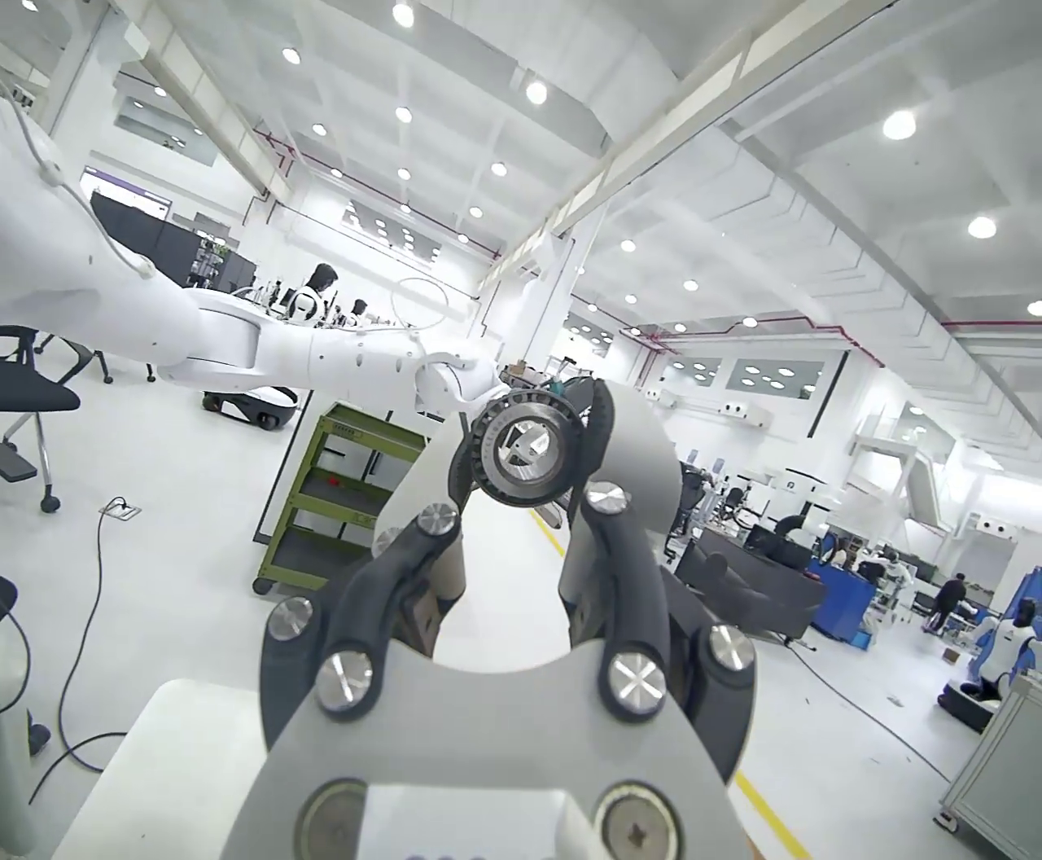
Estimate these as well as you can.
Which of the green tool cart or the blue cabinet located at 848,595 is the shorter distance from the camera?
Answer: The green tool cart
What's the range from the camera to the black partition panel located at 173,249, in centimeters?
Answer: 444.1 cm
